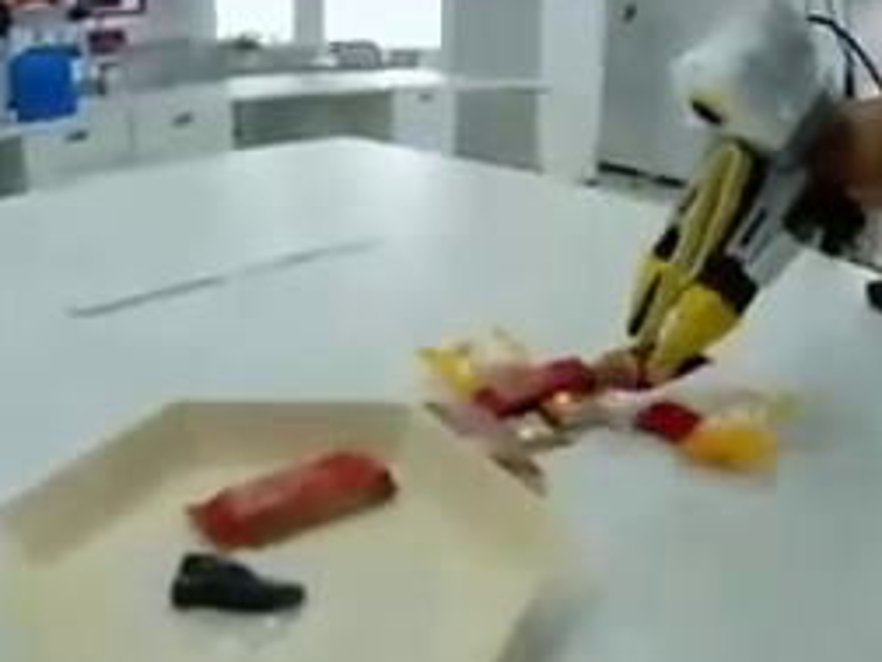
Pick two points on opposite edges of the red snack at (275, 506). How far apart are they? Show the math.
Physical size ≈ 8.6 cm
Endpoints: (199, 532), (385, 470)
Apparent size = √((385 − 199)² + (532 − 470)²) = 196 px
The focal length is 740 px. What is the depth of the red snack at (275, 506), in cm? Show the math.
Depth = focal length × physical size / apparent size = 740 × 8.6 / 196 = 32.5 cm
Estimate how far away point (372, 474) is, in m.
0.327
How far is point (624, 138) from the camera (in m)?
4.824
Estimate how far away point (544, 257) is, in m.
0.682
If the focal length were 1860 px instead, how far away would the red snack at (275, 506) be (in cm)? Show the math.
Depth = focal length × physical size / apparent size = 1860 × 8.6 / 196 = 81.6 cm
